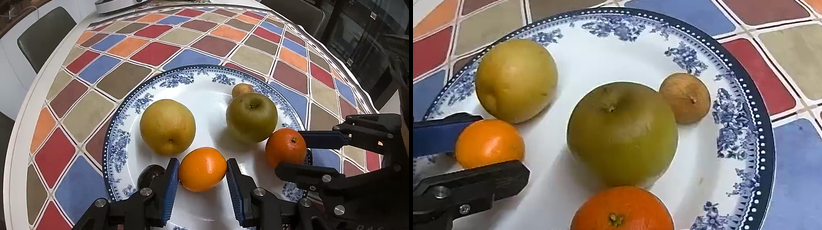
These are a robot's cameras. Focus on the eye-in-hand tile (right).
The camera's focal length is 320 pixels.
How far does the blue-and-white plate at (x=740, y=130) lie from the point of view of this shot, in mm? Looks like 153 millimetres.
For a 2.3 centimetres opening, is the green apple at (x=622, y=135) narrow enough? Nope.
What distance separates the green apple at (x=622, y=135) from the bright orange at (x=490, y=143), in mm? About 71 millimetres.
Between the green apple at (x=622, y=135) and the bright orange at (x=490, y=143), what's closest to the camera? Pretty sure it's the green apple.
